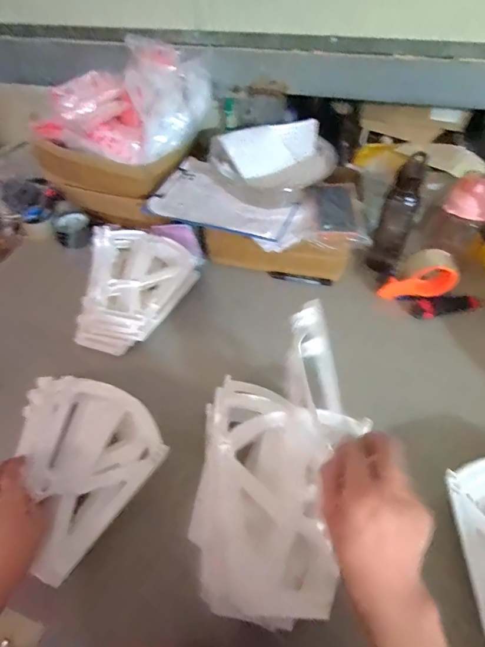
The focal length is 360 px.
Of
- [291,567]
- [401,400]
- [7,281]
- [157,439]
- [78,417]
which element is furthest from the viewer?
[7,281]

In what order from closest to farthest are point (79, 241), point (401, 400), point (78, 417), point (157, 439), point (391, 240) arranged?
point (157, 439) → point (78, 417) → point (391, 240) → point (401, 400) → point (79, 241)

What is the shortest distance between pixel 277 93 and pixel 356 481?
869mm

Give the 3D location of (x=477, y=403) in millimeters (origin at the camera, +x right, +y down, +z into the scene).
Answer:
(471, 161, 719)

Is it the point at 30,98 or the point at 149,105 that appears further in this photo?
the point at 30,98

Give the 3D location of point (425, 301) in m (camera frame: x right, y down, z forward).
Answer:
(0.371, -0.043, 0.725)

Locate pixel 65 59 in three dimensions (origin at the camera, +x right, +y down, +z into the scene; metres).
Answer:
(-0.494, -0.737, 1.001)

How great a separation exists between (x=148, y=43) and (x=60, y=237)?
49.1cm

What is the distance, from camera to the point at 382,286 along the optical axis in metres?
0.766

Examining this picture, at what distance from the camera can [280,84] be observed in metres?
0.833

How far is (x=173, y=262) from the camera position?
0.754 meters

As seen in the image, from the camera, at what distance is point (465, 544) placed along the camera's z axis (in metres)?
0.448

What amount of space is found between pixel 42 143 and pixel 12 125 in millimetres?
613

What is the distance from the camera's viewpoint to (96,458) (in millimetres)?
540

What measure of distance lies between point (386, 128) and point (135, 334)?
32.57 inches

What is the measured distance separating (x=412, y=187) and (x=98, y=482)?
0.731m

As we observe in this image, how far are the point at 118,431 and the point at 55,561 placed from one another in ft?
0.576

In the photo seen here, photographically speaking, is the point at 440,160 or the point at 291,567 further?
the point at 440,160

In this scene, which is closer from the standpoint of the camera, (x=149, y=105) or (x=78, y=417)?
(x=78, y=417)

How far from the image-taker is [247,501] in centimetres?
47.6

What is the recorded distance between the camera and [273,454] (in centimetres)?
51.2

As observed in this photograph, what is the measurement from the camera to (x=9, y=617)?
1.449 feet

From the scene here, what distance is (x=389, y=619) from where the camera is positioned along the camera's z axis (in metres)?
0.274
